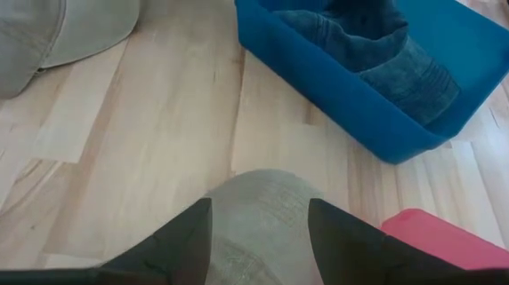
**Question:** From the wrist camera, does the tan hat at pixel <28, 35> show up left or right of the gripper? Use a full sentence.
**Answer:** From the hand's current position, the tan hat at pixel <28, 35> is to the left.

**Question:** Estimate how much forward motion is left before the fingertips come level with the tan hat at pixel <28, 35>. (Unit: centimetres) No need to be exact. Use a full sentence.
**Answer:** Projected onto the approach axis, the distance from the fingertips to the tan hat at pixel <28, 35> comes to 20 cm.

